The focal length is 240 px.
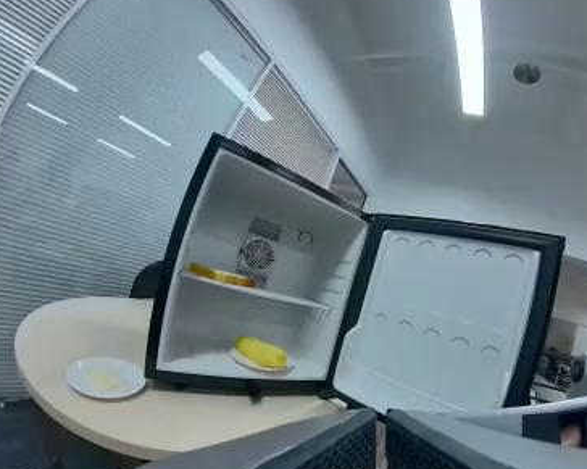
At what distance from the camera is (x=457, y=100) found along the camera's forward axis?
2370mm

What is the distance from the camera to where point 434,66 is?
7.063 feet

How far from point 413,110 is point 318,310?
3227mm

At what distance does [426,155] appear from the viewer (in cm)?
301.6

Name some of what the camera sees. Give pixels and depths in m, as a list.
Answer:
- corn (262,352): 0.515 m
- open mini fridge (207,218): 0.658 m

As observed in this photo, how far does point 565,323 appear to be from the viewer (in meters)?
1.766

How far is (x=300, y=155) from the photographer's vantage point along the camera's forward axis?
86.65 inches

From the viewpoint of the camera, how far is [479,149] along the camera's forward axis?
2.534 metres

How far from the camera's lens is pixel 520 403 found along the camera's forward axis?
211 millimetres

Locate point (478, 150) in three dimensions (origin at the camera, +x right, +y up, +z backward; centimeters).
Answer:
(225.1, 122.2, -254.4)

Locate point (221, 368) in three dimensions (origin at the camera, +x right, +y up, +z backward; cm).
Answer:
(-16.1, -26.2, -46.8)

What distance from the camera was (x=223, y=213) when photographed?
0.676 meters

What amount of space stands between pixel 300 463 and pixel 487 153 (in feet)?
11.691

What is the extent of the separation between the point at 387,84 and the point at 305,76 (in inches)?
51.10

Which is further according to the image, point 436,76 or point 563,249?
point 436,76

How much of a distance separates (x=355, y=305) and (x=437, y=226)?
25.2 cm

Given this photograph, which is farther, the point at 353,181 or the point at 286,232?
the point at 353,181

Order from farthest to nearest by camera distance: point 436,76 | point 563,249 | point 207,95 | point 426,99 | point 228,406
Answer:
point 426,99 → point 436,76 → point 207,95 → point 228,406 → point 563,249
